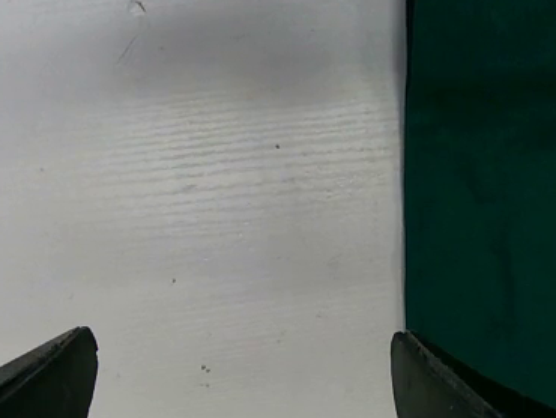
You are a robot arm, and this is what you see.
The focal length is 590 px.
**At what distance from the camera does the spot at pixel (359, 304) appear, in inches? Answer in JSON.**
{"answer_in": 10.4}

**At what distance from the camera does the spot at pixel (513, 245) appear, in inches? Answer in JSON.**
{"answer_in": 9.9}

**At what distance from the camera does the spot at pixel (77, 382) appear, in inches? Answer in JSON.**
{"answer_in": 5.1}

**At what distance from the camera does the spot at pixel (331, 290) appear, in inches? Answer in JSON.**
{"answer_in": 10.3}

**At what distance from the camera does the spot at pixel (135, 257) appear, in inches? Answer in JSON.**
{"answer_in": 9.8}

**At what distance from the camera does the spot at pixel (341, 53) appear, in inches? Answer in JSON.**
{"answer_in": 8.5}

